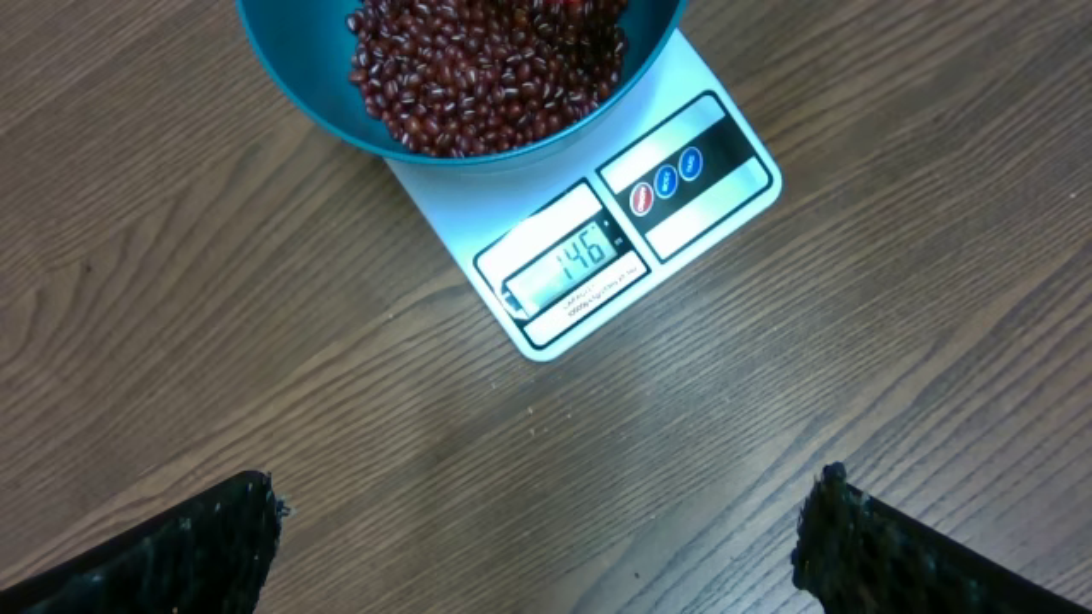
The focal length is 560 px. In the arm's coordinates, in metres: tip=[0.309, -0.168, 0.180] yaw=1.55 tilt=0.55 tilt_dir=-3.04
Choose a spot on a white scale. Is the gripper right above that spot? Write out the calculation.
White scale: pixel (570, 231)
Where the gripper would land: (572, 407)
Gap right in the picture: about -0.002 m
Gap up in the picture: about 0.085 m
Picture right, in the arm's axes = (cos(yaw), sin(yaw)) = (cos(1.55), sin(1.55)) = (0.021, 1.000)
Picture up, in the arm's axes = (-sin(yaw), cos(yaw)) = (-1.000, 0.021)
Move = gap right * picture right + gap up * picture up = -0.002 * (0.021, 1.000) + 0.085 * (-1.000, 0.021) = (-0.085, 0.000) m
Goal = tip + move = (0.309, -0.168) + (-0.085, 0.000) = (0.224, -0.168) m
Length of the move = sqrt((-0.085)^2 + 0.000^2) = 0.085 m
Lined up (within 0.02 m)? 0.085 >= 0.02, so no
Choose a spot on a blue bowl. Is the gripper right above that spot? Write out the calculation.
Blue bowl: pixel (301, 40)
Where the gripper would land: (572, 407)
Gap right in the picture: about -0.110 m
Gap up in the picture: about 0.152 m
Picture right, in the arm's axes = (cos(yaw), sin(yaw)) = (cos(1.55), sin(1.55)) = (0.021, 1.000)
Picture up, in the arm's axes = (-sin(yaw), cos(yaw)) = (-1.000, 0.021)
Move = gap right * picture right + gap up * picture up = -0.110 * (0.021, 1.000) + 0.152 * (-1.000, 0.021) = (-0.154, -0.107) m
Goal = tip + move = (0.309, -0.168) + (-0.154, -0.107) = (0.155, -0.275) m
Length of the move = sqrt((-0.154)^2 + (-0.107)^2) = 0.188 m
Lined up (within 0.02 m)? 0.188 >= 0.02, so no
